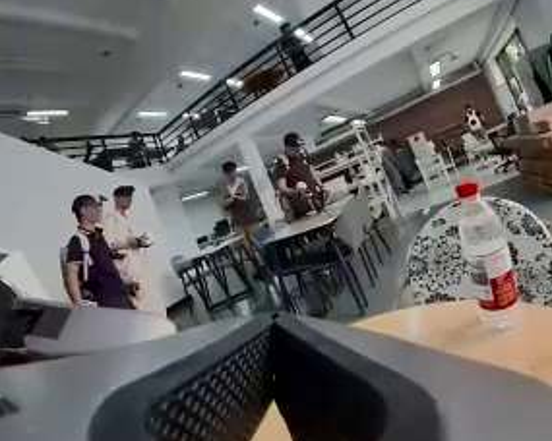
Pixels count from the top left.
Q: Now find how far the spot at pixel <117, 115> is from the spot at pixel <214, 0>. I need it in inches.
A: 128.5 inches
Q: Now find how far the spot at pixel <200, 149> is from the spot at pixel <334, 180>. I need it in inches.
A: 104.0 inches
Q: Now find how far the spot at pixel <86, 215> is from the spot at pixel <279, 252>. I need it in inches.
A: 58.4 inches
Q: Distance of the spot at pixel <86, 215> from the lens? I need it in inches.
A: 74.0 inches
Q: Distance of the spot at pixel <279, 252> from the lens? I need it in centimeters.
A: 236.9 centimeters
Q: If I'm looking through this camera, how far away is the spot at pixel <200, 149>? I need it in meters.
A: 5.393 meters
